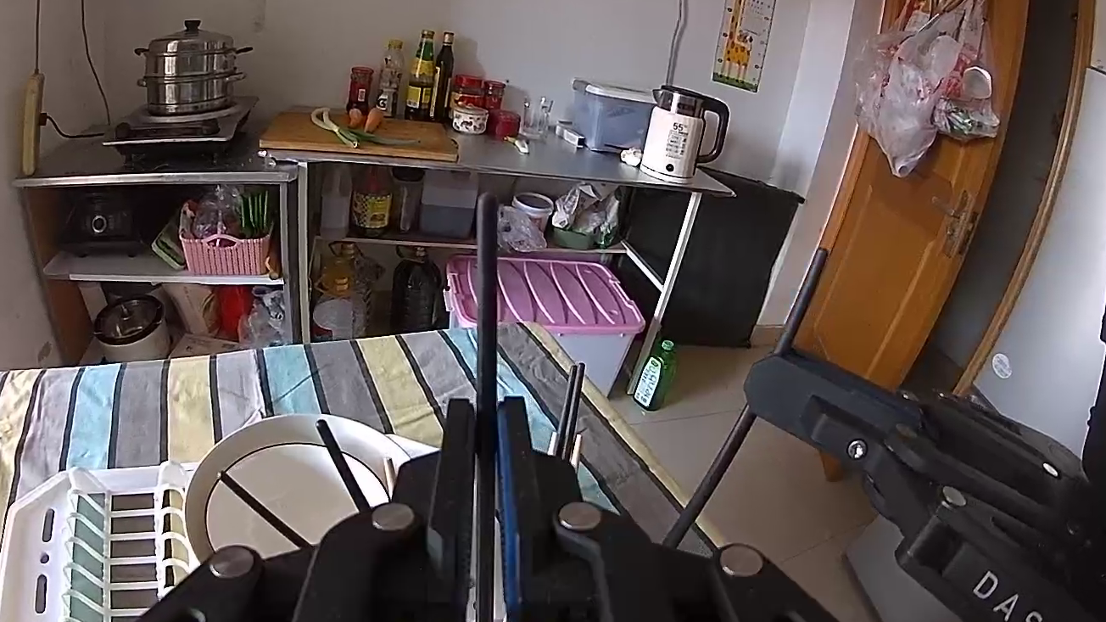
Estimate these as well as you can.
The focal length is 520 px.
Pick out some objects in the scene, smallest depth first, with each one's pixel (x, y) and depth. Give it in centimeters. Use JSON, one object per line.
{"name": "white plate", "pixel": [282, 460], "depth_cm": 31.5}
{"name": "pink plastic basket", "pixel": [224, 254], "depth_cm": 109.9}
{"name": "wooden cutting board", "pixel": [294, 131], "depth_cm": 112.2}
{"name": "white electric kettle", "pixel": [680, 120], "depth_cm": 120.0}
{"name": "white plastic bag", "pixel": [265, 327], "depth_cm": 133.8}
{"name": "pink lidded storage box", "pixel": [583, 305], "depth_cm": 145.3}
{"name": "green glass bottle", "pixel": [656, 376], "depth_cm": 152.4}
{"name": "white plastic bag", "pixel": [516, 232], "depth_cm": 156.2}
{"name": "white plastic bag", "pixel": [593, 209], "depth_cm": 161.2}

